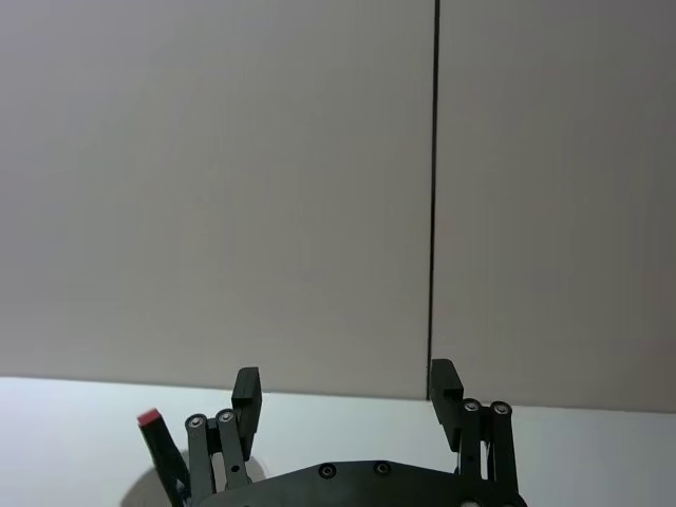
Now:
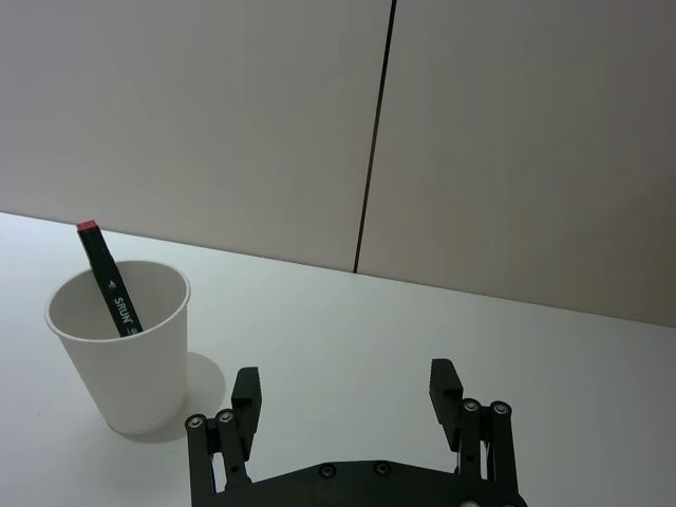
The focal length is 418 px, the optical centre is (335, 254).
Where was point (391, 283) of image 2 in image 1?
hidden
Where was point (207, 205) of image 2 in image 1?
[261, 347]
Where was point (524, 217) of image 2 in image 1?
[615, 318]
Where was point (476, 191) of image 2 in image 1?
[555, 298]
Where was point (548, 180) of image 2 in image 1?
[635, 275]
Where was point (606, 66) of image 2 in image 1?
out of view
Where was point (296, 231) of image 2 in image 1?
[359, 364]
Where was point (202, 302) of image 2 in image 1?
[268, 464]
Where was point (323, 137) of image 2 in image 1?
[378, 264]
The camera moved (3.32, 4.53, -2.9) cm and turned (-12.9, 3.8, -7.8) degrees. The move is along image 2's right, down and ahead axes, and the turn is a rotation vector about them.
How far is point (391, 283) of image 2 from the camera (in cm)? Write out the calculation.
In image 1: hidden, so can't triangulate
Depth ≈ 52.6 cm
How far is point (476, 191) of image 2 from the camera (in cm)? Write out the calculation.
In image 1: (555, 298)
Lens distortion: small
Corrected for the turn = (555, 298) rotated by (12.9, -3.8, 7.8) degrees = (518, 230)
Shift in x = 518 - 476 = 42 px
Pixels from centre = 518 - 335 = 183 px
Depth = (focal length × move right - pixels from centre × move ahead) / shift = (418 × 3.32 - 183 × (-2.9)) / 42 = (1387.76 - (-530.7)) / 42 = 1918.46 / 42 = 45.7 cm
